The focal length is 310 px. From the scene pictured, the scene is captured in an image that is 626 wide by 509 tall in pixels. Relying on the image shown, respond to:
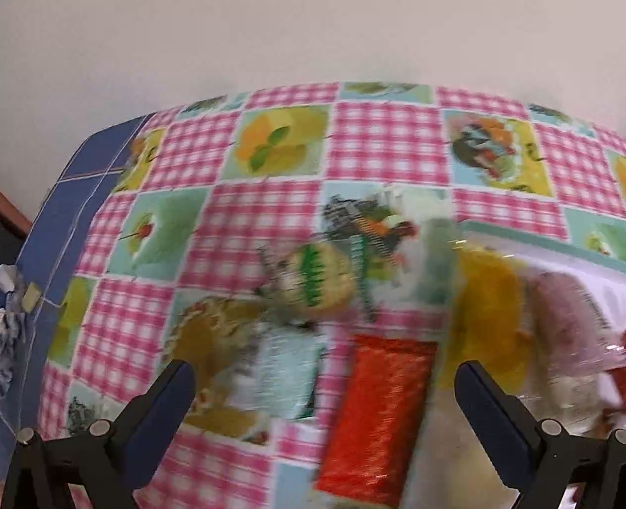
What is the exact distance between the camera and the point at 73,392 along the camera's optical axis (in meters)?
0.233

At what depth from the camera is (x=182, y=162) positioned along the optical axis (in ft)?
1.188

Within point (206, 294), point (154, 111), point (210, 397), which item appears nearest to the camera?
point (210, 397)

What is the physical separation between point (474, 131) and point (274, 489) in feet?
1.296

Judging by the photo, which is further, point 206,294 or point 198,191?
point 198,191

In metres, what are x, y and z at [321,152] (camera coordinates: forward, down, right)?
(0.313, -0.109, 0.009)

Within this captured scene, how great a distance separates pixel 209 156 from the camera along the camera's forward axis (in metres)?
0.353

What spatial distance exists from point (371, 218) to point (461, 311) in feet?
0.388

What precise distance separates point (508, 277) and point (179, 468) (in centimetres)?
28.7

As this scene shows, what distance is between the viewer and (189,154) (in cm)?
36.5

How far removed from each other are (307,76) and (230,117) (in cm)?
11.9

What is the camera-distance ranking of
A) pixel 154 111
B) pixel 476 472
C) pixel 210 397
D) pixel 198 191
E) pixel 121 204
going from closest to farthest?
pixel 476 472, pixel 210 397, pixel 198 191, pixel 121 204, pixel 154 111

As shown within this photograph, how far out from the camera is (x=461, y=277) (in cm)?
19.3

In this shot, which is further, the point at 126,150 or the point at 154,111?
the point at 154,111

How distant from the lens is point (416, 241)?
24.8cm

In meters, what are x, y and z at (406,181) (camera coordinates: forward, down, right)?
(0.279, -0.071, 0.089)

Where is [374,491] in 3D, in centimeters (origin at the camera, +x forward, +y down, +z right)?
(15.5, 15.7, 4.0)

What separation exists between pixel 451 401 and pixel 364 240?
0.485 feet

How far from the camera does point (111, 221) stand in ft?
1.123

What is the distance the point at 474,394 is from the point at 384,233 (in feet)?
0.603

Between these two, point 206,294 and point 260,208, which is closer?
point 206,294

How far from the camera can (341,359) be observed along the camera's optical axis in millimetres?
215

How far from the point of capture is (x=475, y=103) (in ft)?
1.023
